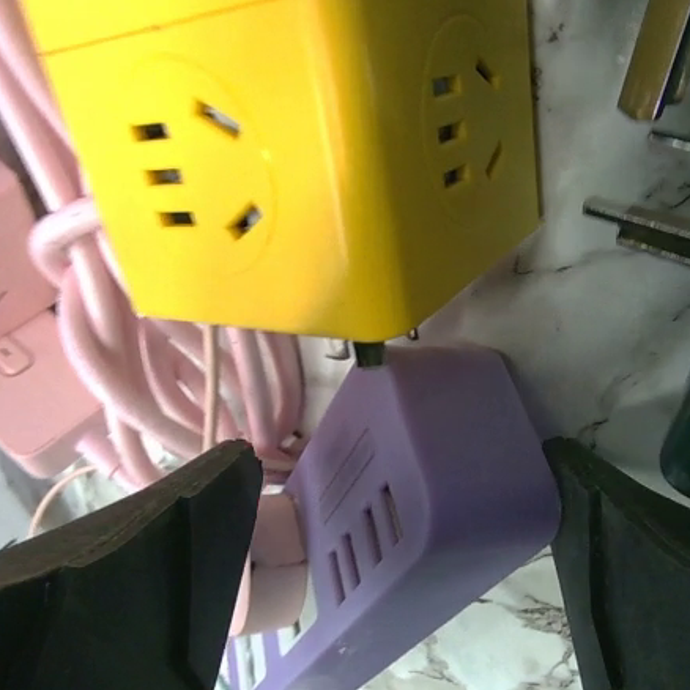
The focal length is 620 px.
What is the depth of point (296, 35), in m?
0.069
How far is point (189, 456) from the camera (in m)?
0.161
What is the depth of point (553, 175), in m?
0.122
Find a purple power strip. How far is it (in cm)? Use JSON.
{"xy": [422, 485], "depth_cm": 11.3}
